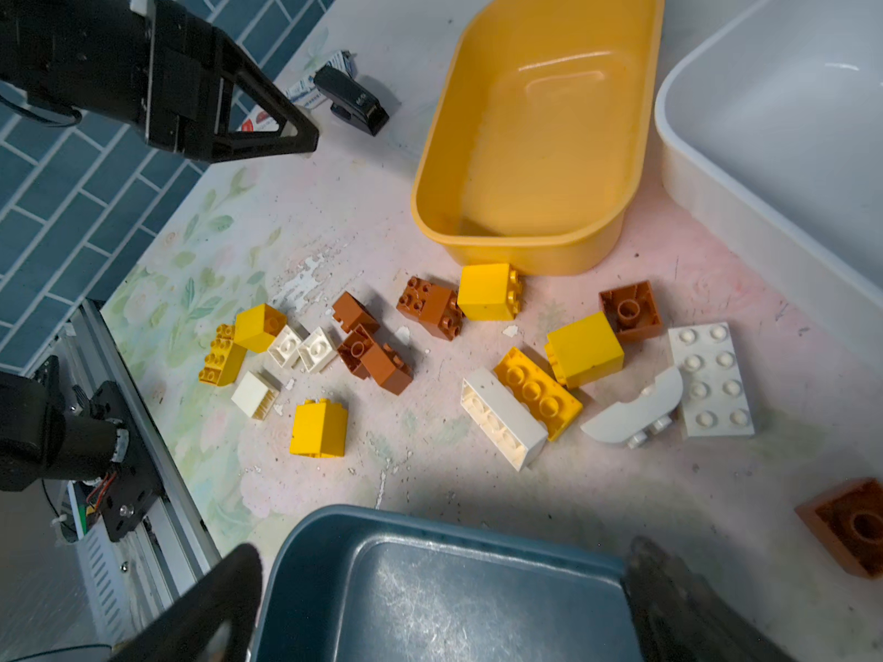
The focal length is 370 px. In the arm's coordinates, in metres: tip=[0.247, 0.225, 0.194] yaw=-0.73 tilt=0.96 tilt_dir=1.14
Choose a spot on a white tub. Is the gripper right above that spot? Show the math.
White tub: at (808, 106)
Going straight down, the gripper lands at: (517, 545)
Offset right in the picture ≈ 0.220 m
Offset up in the picture ≈ 0.258 m
Picture right, in the arm's axes = (cos(yaw), sin(yaw)) = (cos(-0.73), sin(-0.73)) = (0.745, -0.667)
Picture up, in the arm's axes = (-sin(yaw), cos(yaw)) = (0.667, 0.745)
Move = offset right × picture right + offset up × picture up = 0.220 × (0.745, -0.667) + 0.258 × (0.667, 0.745) = (0.336, 0.045) m
New position = tip + move = (0.247, 0.225) + (0.336, 0.045) = (0.583, 0.270) m
Length of the move = √(0.336² + 0.045²) = 0.339 m
Lined up (within 0.02 m)? 0.339 ≥ 0.02, so no
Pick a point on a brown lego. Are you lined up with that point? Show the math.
Brown lego: at (628, 304)
Going straight down, the gripper lands at: (517, 545)
Offset right in the picture ≈ 0.080 m
Offset up in the picture ≈ 0.135 m
Picture right, in the arm's axes = (cos(yaw), sin(yaw)) = (cos(-0.73), sin(-0.73)) = (0.745, -0.667)
Picture up, in the arm's axes = (-sin(yaw), cos(yaw)) = (0.667, 0.745)
Move = offset right × picture right + offset up × picture up = 0.080 × (0.745, -0.667) + 0.135 × (0.667, 0.745) = (0.150, 0.047) m
New position = tip + move = (0.247, 0.225) + (0.150, 0.047) = (0.397, 0.272) m
Length of the move = √(0.150² + 0.047²) = 0.157 m
Lined up (within 0.02 m)? 0.157 ≥ 0.02, so no
